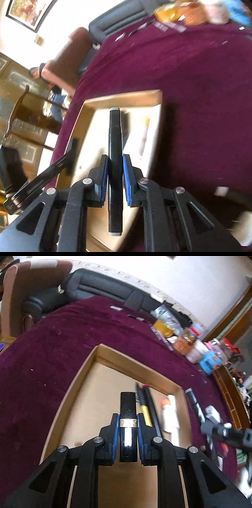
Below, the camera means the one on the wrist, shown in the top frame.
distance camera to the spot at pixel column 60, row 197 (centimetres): 6
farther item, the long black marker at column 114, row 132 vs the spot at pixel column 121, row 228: long black marker at column 114, row 132
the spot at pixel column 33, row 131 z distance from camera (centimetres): 228
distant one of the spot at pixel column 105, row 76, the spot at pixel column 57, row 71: spot at pixel column 57, row 71
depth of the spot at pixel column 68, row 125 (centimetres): 36
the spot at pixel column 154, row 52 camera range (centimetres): 26
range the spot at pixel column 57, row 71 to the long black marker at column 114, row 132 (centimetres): 131
